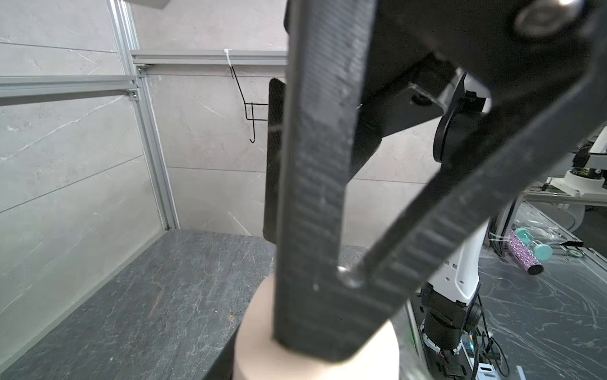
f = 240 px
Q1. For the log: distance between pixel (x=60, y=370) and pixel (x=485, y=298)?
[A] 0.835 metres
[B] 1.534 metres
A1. A

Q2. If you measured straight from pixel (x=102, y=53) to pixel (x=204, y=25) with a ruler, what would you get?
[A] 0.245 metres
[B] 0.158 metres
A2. A

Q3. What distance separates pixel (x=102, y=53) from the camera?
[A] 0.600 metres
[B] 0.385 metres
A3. A

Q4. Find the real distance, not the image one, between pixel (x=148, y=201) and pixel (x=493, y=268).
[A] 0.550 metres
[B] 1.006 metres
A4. B

